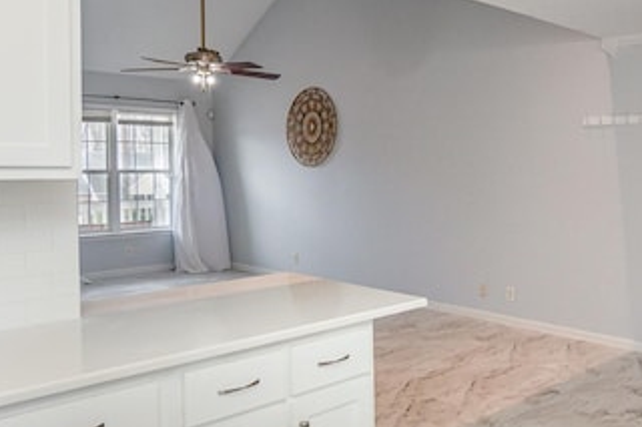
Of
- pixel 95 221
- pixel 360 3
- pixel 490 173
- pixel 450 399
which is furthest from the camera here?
pixel 95 221

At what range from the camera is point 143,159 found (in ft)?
29.0

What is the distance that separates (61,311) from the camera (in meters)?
2.38

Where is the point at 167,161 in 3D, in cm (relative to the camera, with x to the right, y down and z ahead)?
(-185, -67, 902)

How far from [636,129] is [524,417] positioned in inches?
87.1

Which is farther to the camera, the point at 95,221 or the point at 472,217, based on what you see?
the point at 95,221

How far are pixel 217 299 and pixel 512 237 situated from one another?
11.4 feet

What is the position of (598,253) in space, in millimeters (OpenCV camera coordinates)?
(2057, 304, 4892)

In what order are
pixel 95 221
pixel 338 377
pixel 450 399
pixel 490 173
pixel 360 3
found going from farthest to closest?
pixel 95 221 > pixel 360 3 > pixel 490 173 > pixel 450 399 > pixel 338 377

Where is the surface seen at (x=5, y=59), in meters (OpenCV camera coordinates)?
(-0.78, -0.40, 1.89)

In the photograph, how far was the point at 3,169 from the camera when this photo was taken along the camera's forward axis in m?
1.91

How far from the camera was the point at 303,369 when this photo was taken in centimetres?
222

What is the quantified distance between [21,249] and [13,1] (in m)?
0.79

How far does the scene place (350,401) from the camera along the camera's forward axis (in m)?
2.36

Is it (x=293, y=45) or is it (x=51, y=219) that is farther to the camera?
(x=293, y=45)

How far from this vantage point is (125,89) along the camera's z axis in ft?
27.6

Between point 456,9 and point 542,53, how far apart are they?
0.99 metres

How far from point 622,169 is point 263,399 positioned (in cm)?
355

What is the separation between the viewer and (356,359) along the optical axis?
2371 mm

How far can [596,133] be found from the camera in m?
4.82

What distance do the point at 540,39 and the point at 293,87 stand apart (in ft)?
10.5

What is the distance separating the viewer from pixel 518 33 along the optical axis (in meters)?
5.26

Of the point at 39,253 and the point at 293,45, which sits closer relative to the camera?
the point at 39,253
